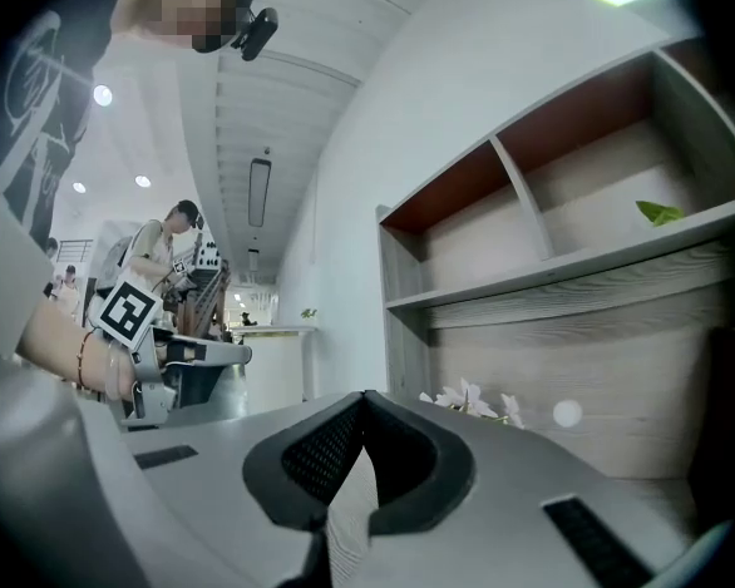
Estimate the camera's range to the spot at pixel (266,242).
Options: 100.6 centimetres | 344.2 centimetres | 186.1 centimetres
344.2 centimetres
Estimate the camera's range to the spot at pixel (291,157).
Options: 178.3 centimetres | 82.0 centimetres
178.3 centimetres
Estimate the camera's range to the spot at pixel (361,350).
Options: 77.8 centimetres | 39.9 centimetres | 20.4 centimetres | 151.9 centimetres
77.8 centimetres
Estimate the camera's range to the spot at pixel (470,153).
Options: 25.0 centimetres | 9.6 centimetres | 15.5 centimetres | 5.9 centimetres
25.0 centimetres
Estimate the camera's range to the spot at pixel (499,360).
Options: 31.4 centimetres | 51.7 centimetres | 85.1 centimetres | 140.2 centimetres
31.4 centimetres
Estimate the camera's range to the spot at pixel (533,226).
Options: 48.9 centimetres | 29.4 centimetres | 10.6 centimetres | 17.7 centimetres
17.7 centimetres
